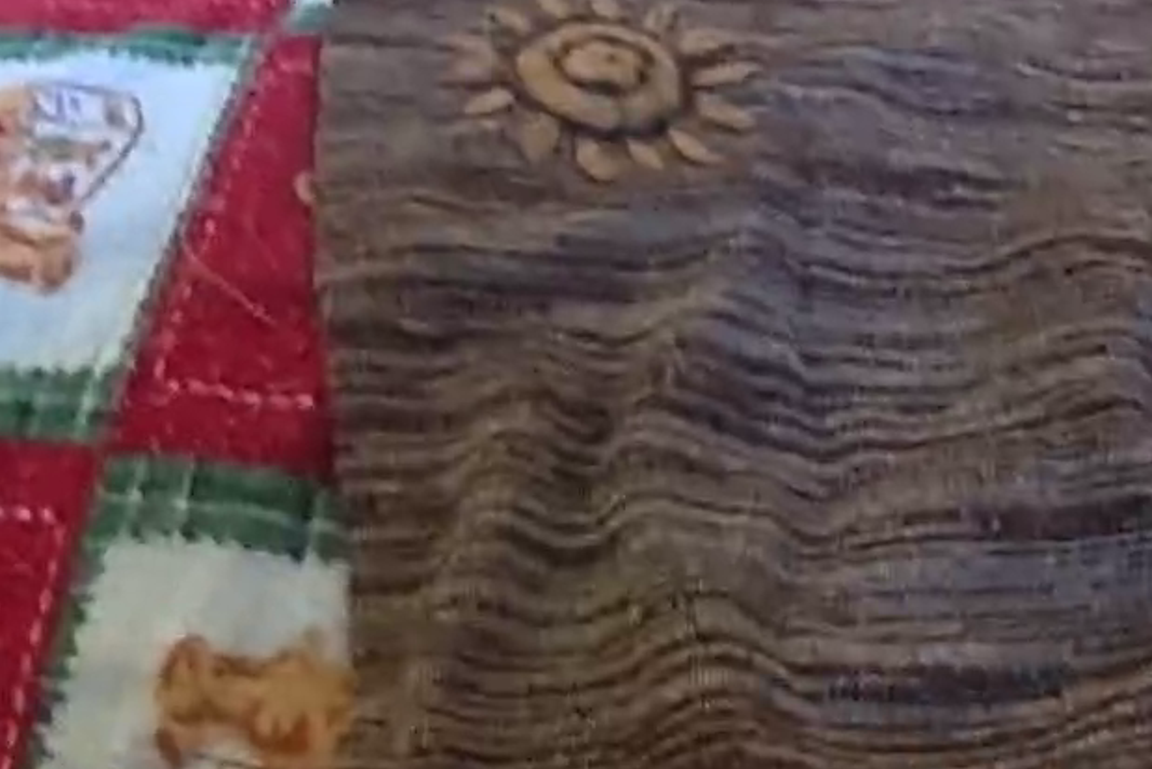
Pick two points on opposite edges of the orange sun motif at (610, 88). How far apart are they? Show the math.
True span ≈ 5.0 cm
Endpoints: (448, 76), (732, 98)
Span in pixels = √((732 − 448)² + (98 − 76)²) = 285 px
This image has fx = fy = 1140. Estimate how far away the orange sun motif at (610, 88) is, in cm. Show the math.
Depth = focal length × true span / span in pixels = 1140 × 5.0 / 285 = 20.0 cm
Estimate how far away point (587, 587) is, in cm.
14.2
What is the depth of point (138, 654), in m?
0.138
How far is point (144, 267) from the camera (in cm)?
16.6
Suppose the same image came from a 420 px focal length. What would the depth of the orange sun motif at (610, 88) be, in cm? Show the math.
Depth = focal length × true span / span in pixels = 420 × 5.0 / 285 = 7.4 cm
